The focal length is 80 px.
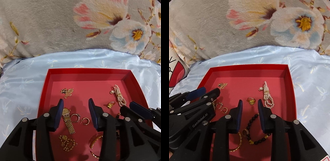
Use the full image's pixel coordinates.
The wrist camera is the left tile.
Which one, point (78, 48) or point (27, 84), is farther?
point (78, 48)

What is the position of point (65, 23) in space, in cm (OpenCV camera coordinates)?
(-4.4, -18.0, 18.7)

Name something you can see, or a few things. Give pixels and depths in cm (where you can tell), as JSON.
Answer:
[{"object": "silver ring", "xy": [75, 117]}, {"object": "red tray", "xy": [88, 71], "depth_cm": 19.5}]

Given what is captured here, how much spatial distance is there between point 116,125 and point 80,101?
122 millimetres

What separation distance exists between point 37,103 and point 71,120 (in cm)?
9.7

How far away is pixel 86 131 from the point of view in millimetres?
134

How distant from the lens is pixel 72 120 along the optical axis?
0.149 meters

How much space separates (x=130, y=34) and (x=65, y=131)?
0.383m

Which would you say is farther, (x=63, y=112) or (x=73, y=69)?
(x=73, y=69)

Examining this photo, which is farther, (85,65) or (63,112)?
(85,65)

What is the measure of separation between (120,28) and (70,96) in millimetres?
289

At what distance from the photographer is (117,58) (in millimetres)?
275

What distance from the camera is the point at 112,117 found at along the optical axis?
0.070 meters

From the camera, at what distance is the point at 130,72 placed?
0.658ft

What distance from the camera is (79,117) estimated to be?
0.153 m

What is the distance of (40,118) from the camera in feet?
0.214

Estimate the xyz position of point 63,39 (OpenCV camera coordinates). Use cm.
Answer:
(-5.9, -14.9, 23.9)

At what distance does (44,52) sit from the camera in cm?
27.0
